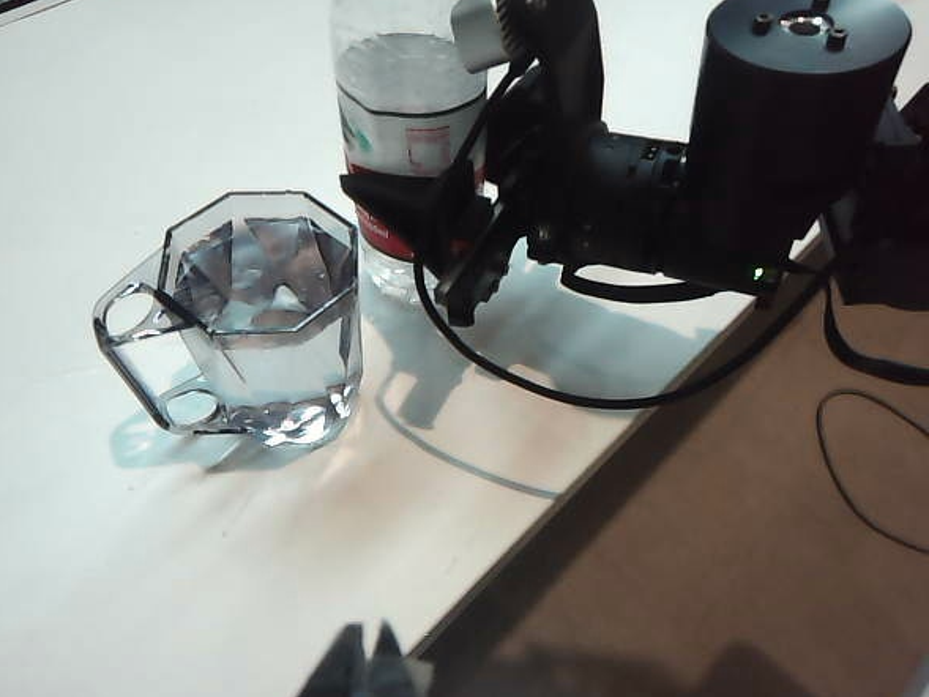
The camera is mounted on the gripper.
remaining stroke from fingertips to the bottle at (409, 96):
24.5 cm
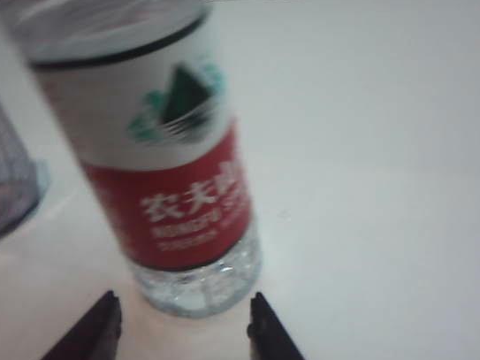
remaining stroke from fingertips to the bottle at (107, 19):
4.3 cm
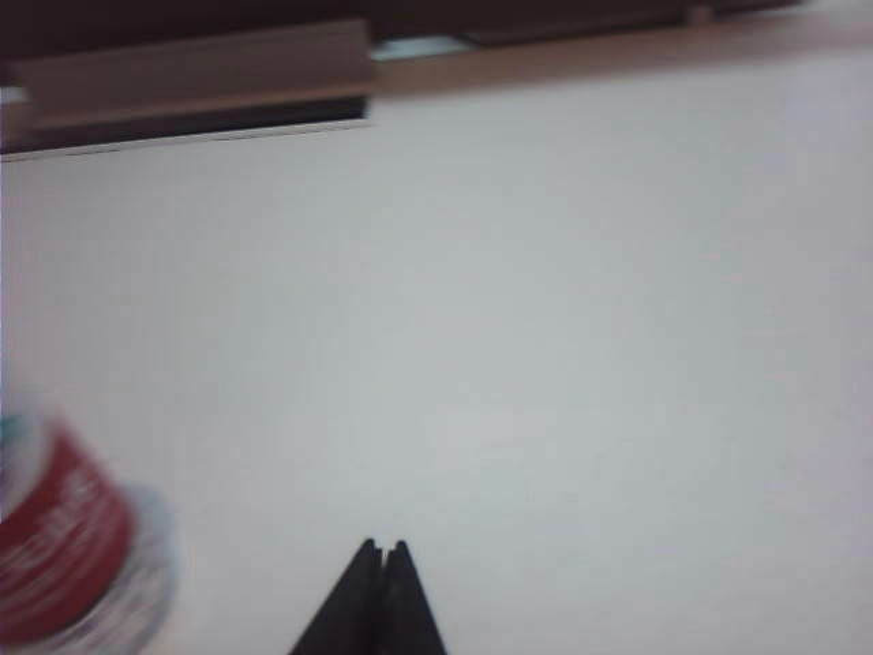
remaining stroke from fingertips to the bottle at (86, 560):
5.8 cm
